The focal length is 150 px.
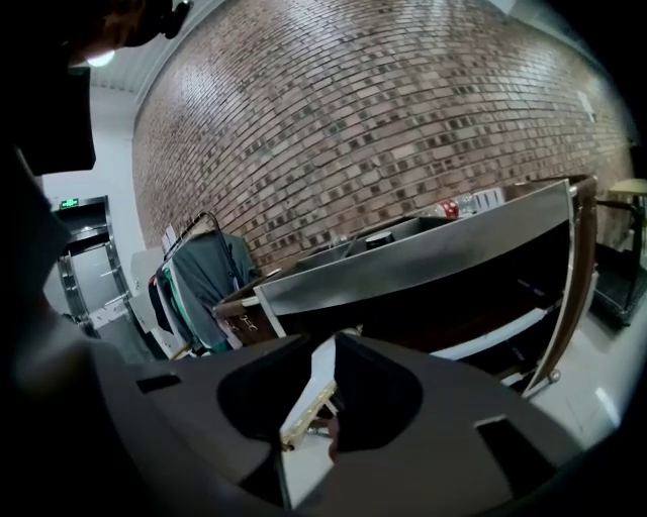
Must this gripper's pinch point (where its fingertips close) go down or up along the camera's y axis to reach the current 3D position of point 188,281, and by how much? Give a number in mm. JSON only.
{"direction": "down", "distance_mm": 70}

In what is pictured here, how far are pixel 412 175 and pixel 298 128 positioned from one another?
0.613 meters

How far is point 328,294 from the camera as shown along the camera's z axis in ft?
0.892

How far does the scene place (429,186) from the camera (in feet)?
1.880

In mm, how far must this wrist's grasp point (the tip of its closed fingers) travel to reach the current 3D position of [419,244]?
193

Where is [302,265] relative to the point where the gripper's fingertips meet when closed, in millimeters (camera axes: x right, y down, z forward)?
(-64, -21, 413)

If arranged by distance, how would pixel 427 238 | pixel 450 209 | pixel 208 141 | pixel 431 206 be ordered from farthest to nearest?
1. pixel 208 141
2. pixel 431 206
3. pixel 450 209
4. pixel 427 238

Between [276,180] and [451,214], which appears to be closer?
[451,214]

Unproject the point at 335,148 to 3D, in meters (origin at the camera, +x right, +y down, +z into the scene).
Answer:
(0.055, -0.511, 0.643)

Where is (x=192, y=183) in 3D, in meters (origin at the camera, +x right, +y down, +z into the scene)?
(-1.089, -0.604, 0.971)

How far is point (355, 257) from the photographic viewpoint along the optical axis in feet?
0.792

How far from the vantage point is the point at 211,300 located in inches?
26.38

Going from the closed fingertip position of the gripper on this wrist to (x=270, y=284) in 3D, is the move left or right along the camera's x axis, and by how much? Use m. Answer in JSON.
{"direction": "left", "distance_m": 0.103}

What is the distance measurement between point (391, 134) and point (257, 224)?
0.863 metres

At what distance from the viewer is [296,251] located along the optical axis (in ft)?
2.790

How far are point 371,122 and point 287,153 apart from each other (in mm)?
446

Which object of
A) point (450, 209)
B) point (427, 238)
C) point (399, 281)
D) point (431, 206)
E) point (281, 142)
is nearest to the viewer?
point (427, 238)

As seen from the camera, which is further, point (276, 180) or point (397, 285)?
point (276, 180)

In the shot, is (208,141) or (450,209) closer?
(450,209)

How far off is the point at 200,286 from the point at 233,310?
0.448 m

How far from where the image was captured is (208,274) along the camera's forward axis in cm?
68.7

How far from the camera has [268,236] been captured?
87.8 centimetres

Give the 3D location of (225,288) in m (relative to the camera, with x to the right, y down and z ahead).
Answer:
(-0.531, 0.177, 0.742)

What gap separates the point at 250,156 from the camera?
77.0 centimetres

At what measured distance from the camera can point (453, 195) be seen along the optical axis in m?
0.548

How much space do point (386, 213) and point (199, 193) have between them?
134.5cm

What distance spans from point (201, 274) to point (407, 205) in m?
1.057
